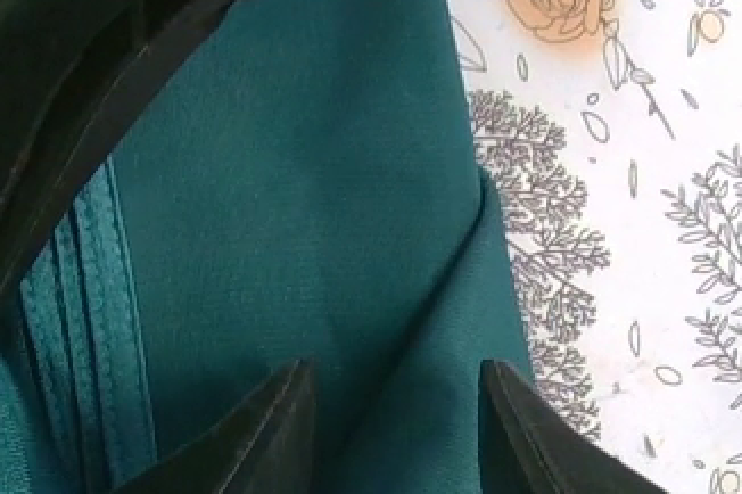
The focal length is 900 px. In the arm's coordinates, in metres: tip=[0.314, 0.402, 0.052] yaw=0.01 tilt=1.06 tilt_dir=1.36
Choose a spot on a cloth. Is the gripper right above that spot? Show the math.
Cloth: at (297, 206)
Where the gripper would land: (348, 384)
Error right in the image ≈ -0.010 m
Error up in the image ≈ 0.034 m
Image right, in the arm's axes = (cos(yaw), sin(yaw)) = (cos(0.01), sin(0.01)) = (1.000, 0.010)
Image up, in the arm's axes = (-sin(yaw), cos(yaw)) = (-0.010, 1.000)
Move = error right · image right + error up · image up = -0.010 · (1.000, 0.010) + 0.034 · (-0.010, 1.000) = (-0.010, 0.034) m
Target = tip + move = (0.314, 0.402) + (-0.010, 0.034) = (0.304, 0.436) m
Length of the move = √((-0.010)² + 0.034²) = 0.035 m
Lined up (within 0.02 m)? 0.035 ≥ 0.02, so no
